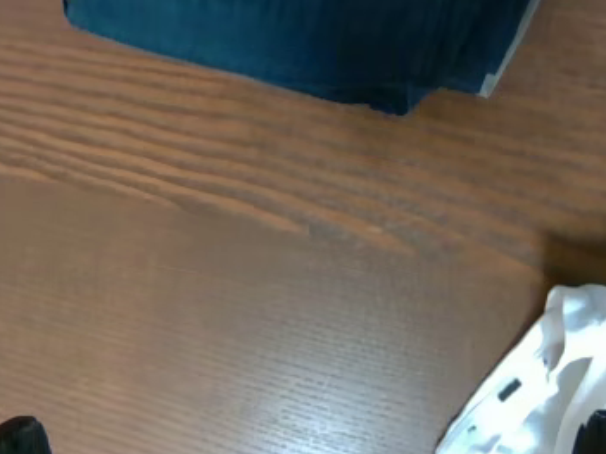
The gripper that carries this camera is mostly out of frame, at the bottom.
Lining the jaws up with the cloth seen at (368, 19) requires a translation of 0.024m to the right and 0.054m up.
Along where the gripper points, the separation between its tips and the cloth seen at (368, 19) is 0.189m.
